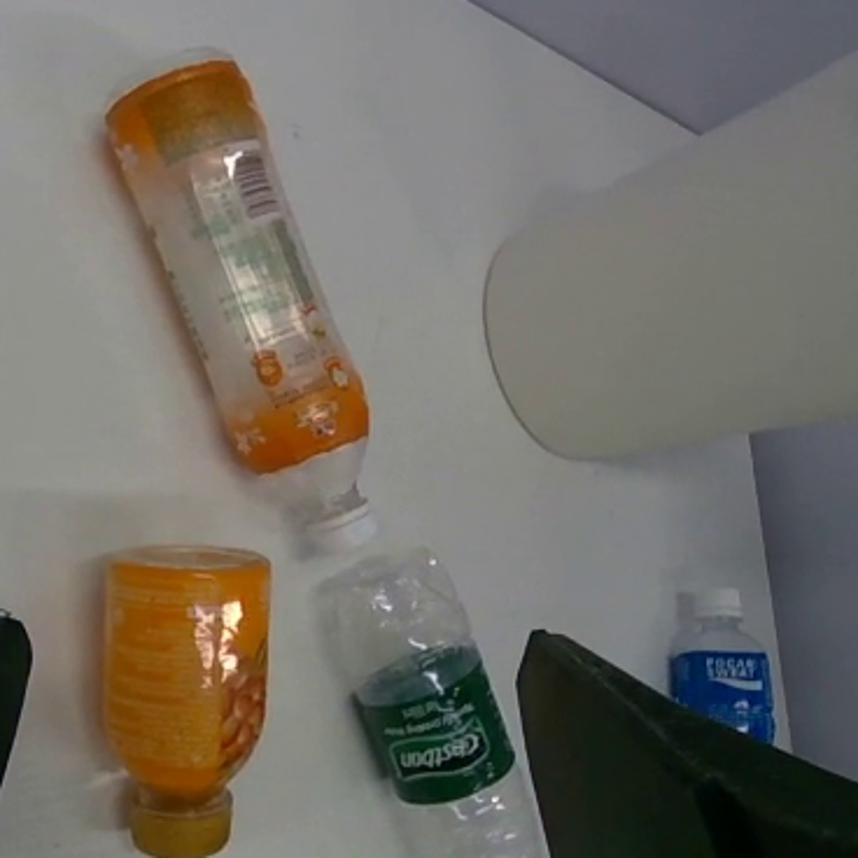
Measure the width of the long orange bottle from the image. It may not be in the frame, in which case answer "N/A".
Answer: Probably around 5.9 centimetres.
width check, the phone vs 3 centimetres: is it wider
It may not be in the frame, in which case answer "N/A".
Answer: N/A
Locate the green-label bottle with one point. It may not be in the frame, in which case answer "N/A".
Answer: column 444, row 749
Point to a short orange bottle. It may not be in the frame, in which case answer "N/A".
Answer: column 185, row 679
